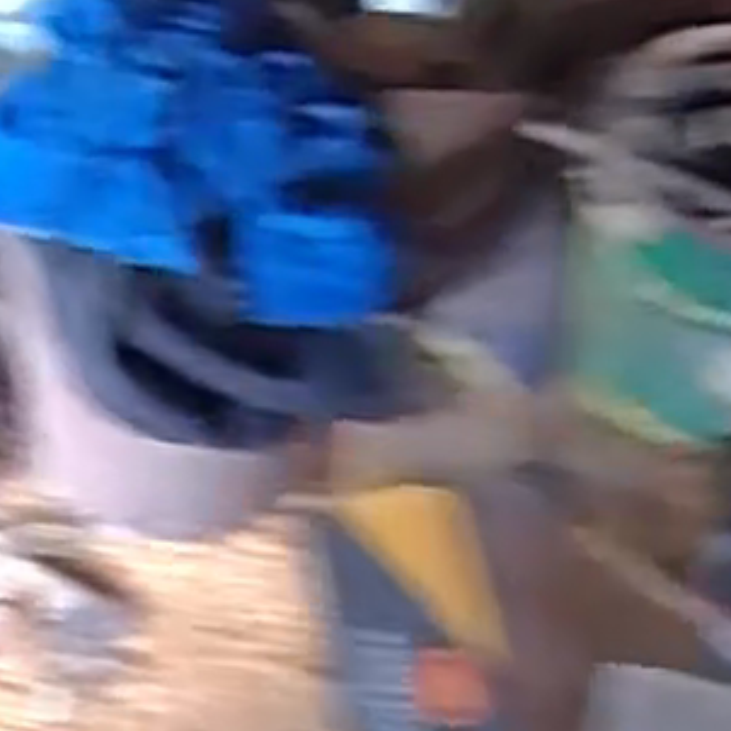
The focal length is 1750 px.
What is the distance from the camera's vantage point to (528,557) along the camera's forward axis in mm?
1162

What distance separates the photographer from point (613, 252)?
111.9cm

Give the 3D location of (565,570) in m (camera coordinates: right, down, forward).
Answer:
(0.125, 0.128, 1.154)

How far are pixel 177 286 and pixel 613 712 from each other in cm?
39.0

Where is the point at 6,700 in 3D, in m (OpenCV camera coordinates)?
(-0.319, 0.296, 1.572)

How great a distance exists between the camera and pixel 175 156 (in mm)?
1194

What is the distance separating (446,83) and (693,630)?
59.4cm

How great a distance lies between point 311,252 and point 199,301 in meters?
0.095

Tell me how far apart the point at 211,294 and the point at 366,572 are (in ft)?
0.687

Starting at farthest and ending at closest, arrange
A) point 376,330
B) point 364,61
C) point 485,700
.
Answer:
1. point 364,61
2. point 376,330
3. point 485,700

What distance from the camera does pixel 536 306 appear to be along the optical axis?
1.227m

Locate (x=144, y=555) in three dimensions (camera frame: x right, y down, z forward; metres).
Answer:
(-0.203, 0.174, 1.624)

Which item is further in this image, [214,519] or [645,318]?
[214,519]

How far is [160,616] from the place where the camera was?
5.240 feet

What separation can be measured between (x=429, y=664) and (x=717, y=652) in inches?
6.99

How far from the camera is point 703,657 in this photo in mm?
1120

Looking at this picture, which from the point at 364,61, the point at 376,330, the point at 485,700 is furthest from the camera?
the point at 364,61

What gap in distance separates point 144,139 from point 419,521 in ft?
1.050

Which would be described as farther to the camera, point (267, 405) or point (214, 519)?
point (214, 519)

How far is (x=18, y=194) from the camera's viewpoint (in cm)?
127.7

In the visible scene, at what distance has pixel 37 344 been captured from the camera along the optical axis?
4.959 feet

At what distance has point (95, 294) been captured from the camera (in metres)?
1.266
